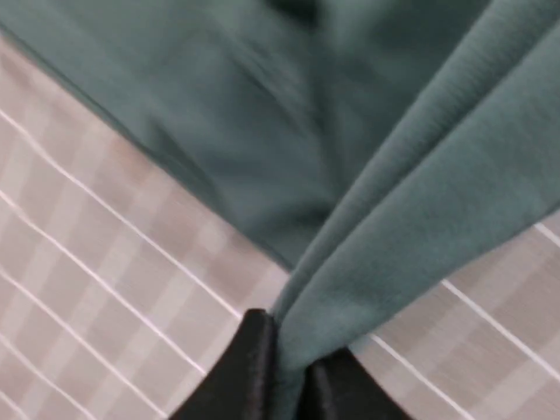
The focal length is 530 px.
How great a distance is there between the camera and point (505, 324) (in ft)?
0.812

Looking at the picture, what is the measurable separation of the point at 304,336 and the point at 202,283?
0.662 feet

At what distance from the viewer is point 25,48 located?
28.4cm

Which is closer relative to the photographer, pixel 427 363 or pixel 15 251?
pixel 427 363

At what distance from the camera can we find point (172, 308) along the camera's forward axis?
1.005 feet

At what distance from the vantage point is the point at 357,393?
0.081 metres

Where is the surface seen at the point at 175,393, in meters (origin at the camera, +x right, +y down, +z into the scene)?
(-0.064, 0.113, 0.324)

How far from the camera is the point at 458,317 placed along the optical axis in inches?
9.98

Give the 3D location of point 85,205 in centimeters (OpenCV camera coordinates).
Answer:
(-11.3, -0.3, 30.4)

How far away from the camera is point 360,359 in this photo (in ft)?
0.906

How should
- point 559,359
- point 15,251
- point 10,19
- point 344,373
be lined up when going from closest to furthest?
point 344,373, point 559,359, point 10,19, point 15,251

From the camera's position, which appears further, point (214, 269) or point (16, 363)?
point (16, 363)

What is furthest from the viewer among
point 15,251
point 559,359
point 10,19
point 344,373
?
point 15,251

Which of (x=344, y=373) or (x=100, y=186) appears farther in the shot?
(x=100, y=186)

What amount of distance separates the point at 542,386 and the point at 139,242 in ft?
0.721

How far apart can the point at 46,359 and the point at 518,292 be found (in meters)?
0.294

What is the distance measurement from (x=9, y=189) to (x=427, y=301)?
0.251 m

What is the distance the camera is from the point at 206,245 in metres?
0.285

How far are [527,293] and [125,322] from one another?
8.83 inches

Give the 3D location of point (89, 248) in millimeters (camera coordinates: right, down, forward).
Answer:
(-114, 23, 313)

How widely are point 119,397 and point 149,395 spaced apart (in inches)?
0.92

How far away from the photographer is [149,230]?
294 millimetres

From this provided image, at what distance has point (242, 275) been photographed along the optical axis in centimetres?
28.4
